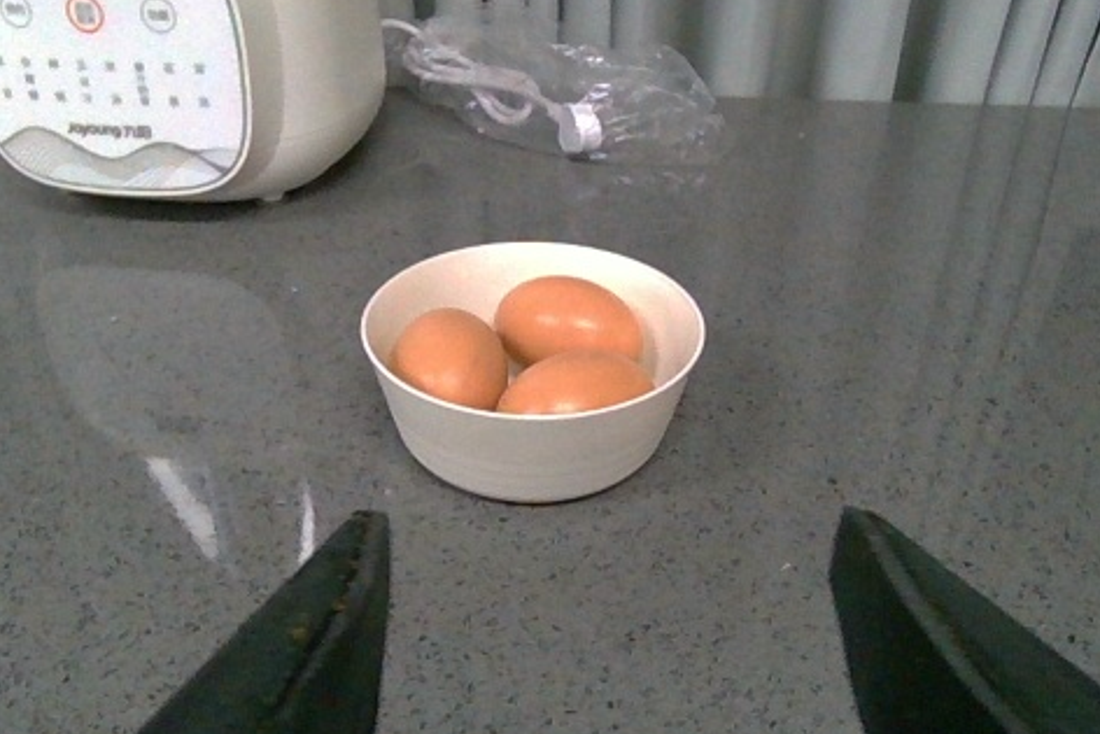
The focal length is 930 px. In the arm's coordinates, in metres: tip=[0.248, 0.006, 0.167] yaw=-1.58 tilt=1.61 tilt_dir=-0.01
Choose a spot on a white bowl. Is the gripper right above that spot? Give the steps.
White bowl: pixel (530, 439)
Going straight down, the gripper lands: below the image
Offset right in the image ~ -0.006 m
Offset up in the image ~ 0.157 m
Image right, in the arm's axes = (cos(yaw), sin(yaw)) = (cos(-1.58), sin(-1.58)) = (-0.009, -1.000)
Image up, in the arm's axes = (-sin(yaw), cos(yaw)) = (1.000, -0.009)
Move = offset right * image right + offset up * image up = -0.006 * (-0.009, -1.000) + 0.157 * (1.000, -0.009) = (0.157, 0.005) m
Target = tip + move = (0.248, 0.006) + (0.157, 0.005) = (0.405, 0.011) m
Length of the move = sqrt(0.157**2 + 0.005**2) = 0.157 m
Lined up (within 0.02 m)? 0.157 >= 0.02, so no
